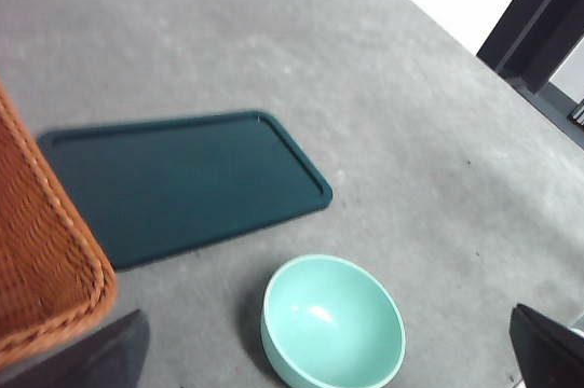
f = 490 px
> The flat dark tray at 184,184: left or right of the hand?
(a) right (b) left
(b) left
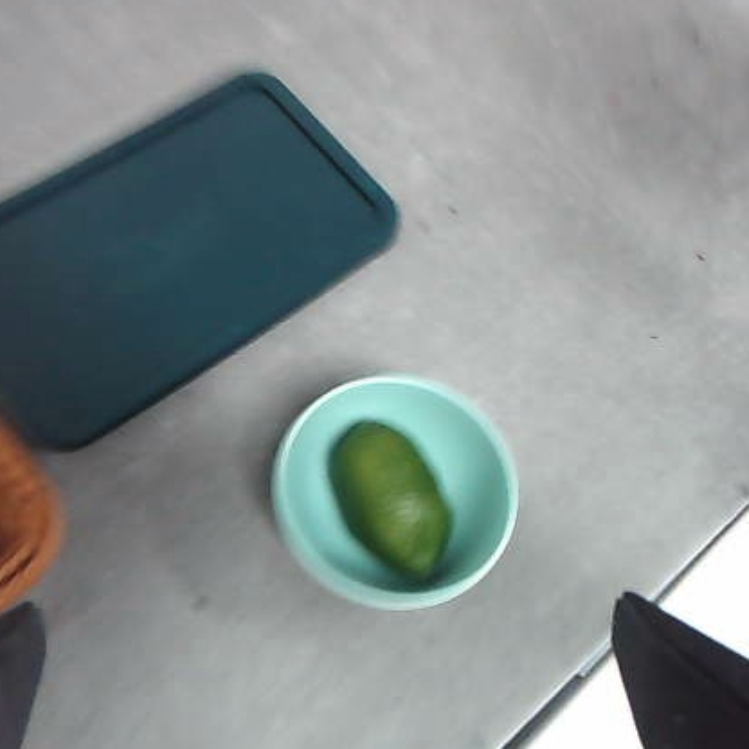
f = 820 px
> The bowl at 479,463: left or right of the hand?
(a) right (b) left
(a) right
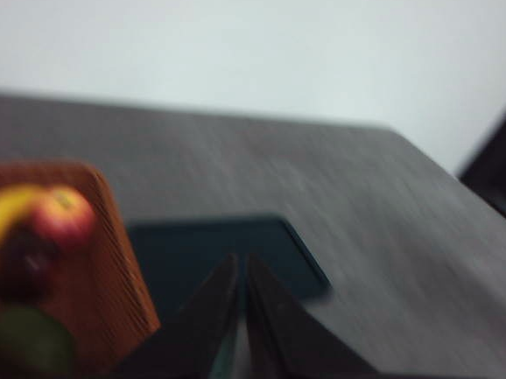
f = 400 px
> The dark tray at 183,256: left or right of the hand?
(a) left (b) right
(a) left
